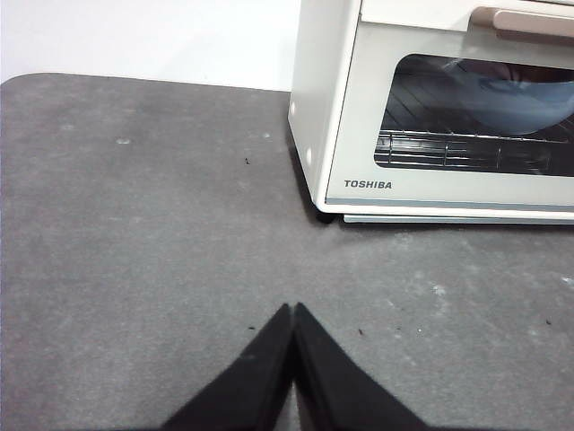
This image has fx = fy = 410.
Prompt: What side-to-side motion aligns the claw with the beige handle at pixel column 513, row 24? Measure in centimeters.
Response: 13.4 centimeters right.

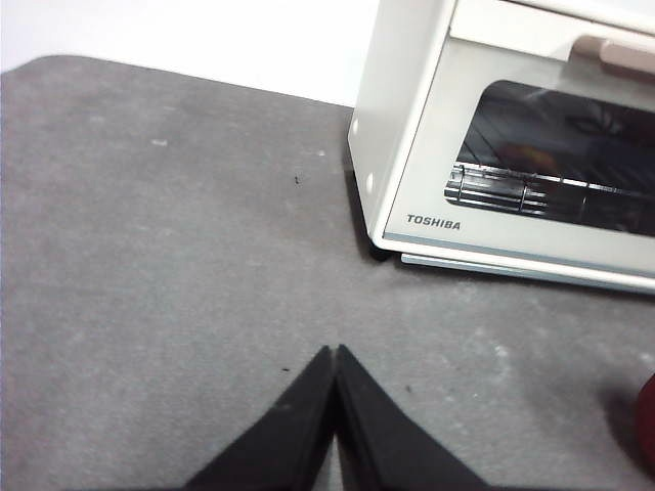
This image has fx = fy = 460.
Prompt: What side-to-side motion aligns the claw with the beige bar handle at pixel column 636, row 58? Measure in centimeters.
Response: 16.2 centimeters right.

